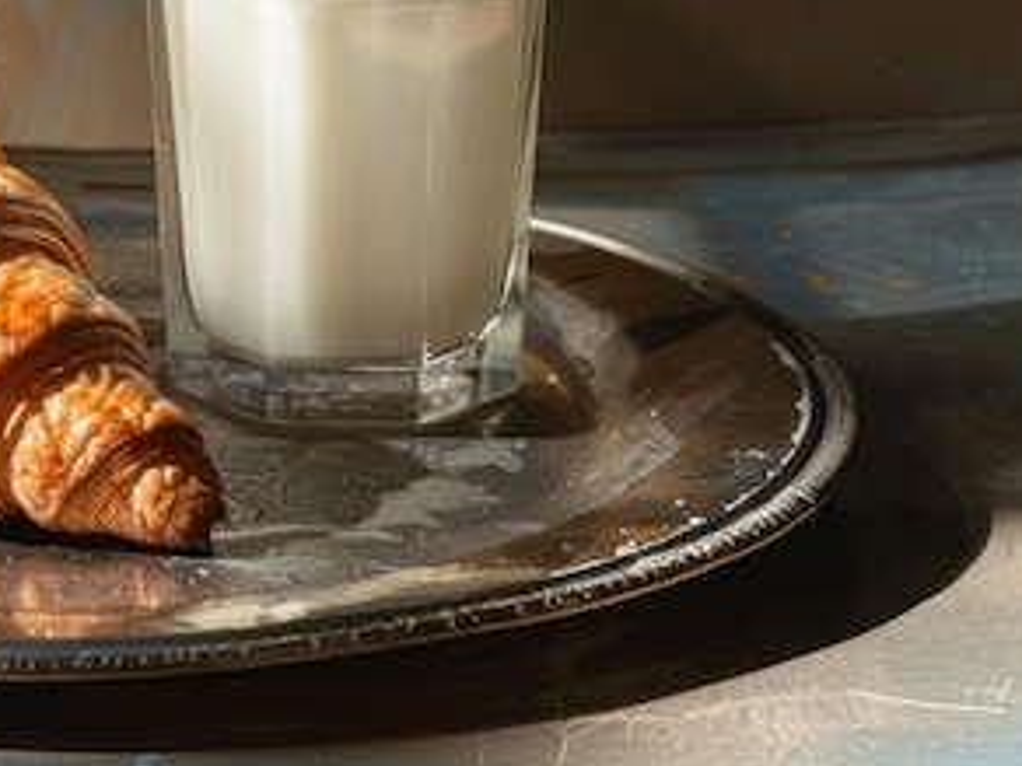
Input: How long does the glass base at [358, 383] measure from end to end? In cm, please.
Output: 5.9
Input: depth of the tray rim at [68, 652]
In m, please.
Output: 0.667
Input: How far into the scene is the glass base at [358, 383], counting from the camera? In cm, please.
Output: 78.0
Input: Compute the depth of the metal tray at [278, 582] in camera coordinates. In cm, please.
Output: 70.5
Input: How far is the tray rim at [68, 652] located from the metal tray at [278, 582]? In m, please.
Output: 0.051
